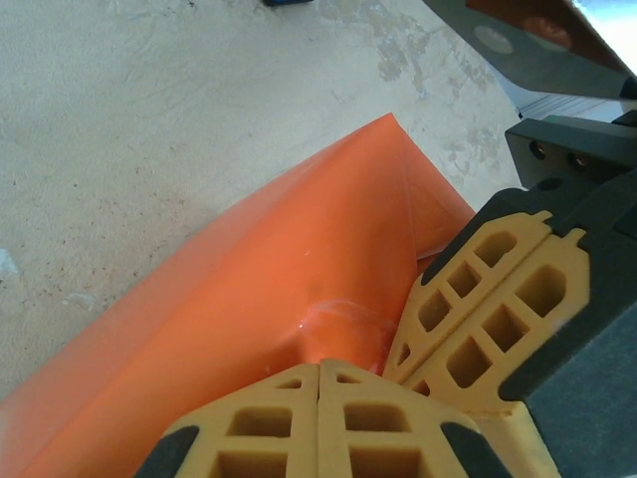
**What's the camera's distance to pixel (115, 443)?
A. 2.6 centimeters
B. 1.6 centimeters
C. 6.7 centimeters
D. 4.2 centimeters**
C.

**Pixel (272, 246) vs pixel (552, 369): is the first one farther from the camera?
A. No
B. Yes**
B.

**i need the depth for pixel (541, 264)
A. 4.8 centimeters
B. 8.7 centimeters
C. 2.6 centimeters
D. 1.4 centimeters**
B.

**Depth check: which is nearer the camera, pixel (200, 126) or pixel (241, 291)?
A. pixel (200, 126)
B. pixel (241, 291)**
B.

